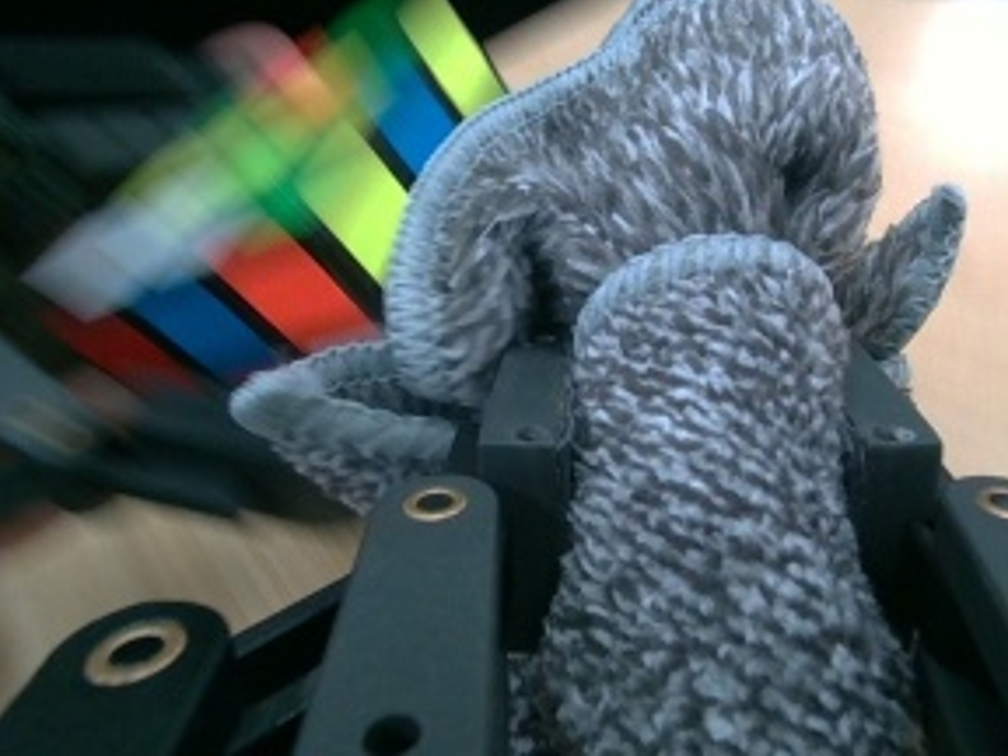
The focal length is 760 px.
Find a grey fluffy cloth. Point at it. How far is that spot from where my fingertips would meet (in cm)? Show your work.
Where the fingertips would meet: pixel (674, 380), depth ≈ 11.2 cm
Grey fluffy cloth: pixel (638, 211), depth ≈ 9.3 cm
Ahead = object depth - fingertip depth = 9.3 - 11.2 = -1.9 cm
Right of the fingertips ≈ -0.6 cm
Down from the fingertips ≈ -2.2 cm
Straight-line distance = sqrt(ahead^2 + right^2 + down^2) = sqrt((-1.9)^2 + (-0.6)^2 + (-2.2)^2) = 3.0 cm
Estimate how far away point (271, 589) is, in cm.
25.1
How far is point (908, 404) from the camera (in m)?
0.082
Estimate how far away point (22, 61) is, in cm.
14.2
